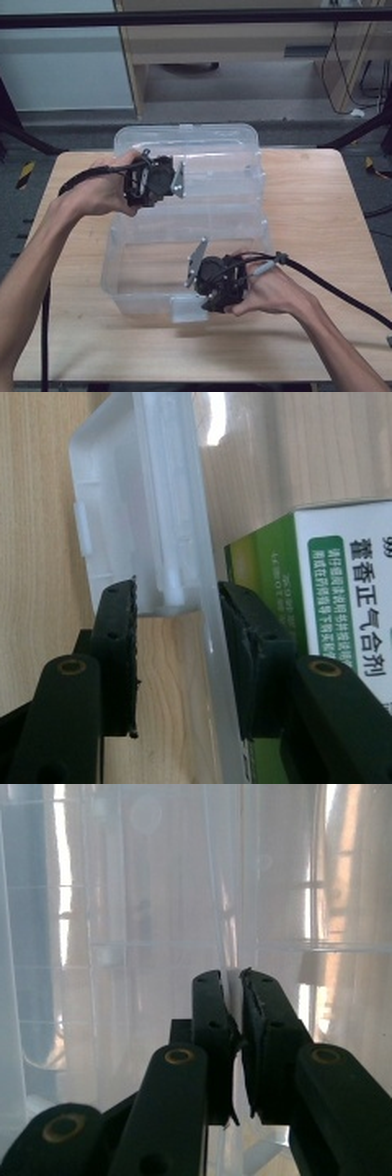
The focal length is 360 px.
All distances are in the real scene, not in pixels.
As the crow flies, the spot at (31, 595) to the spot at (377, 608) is 0.145 m.
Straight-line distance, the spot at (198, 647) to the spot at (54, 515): 0.098 m.
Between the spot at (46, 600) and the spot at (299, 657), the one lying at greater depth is the spot at (46, 600).
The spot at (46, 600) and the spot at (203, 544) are 0.114 m apart.
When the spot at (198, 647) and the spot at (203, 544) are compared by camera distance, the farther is the spot at (198, 647).
